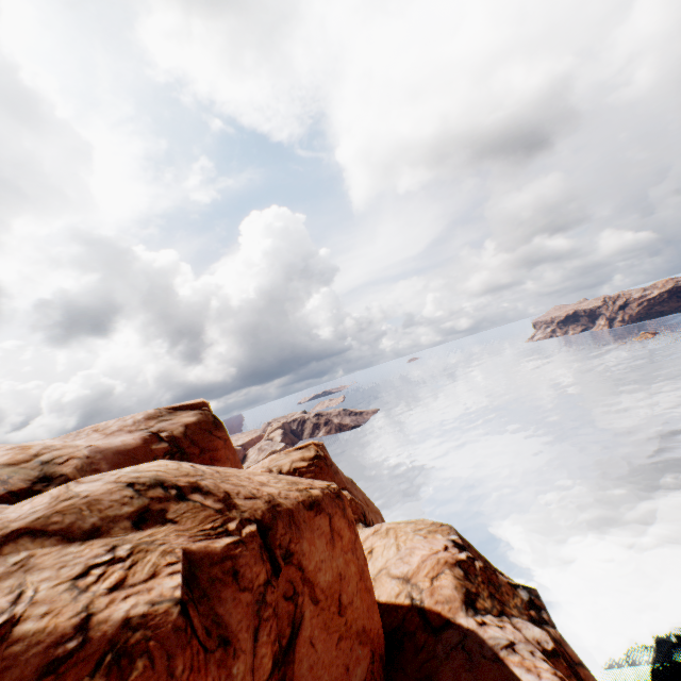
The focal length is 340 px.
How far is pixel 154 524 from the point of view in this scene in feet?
32.8

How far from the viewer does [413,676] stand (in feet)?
47.4

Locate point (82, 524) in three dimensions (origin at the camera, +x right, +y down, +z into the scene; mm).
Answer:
(-7033, 5003, 9281)

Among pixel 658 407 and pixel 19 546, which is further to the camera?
pixel 658 407

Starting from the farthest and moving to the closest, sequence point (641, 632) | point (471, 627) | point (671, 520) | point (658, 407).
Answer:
1. point (658, 407)
2. point (671, 520)
3. point (641, 632)
4. point (471, 627)

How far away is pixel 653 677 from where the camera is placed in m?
23.7

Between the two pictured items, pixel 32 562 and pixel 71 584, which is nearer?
pixel 71 584

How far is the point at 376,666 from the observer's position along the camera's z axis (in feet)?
45.3

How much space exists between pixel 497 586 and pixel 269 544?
13.4 metres

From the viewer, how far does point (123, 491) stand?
35.1 ft

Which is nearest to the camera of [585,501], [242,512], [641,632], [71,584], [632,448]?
[71,584]

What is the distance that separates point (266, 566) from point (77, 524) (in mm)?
5382

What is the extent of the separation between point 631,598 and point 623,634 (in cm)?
408

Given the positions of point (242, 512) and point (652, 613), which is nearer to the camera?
point (242, 512)

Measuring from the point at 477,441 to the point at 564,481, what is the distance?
27.7m

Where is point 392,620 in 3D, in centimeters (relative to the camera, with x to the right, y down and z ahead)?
(257, 1396, 1695)

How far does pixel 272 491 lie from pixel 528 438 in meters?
70.8

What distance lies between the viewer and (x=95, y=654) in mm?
6168

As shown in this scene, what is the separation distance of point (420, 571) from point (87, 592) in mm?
16424

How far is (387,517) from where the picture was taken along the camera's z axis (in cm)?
5734

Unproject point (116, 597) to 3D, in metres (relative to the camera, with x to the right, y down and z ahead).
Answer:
(-4.71, 5.40, 7.16)

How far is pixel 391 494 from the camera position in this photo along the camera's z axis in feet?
216

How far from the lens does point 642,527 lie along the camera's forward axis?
37.2m
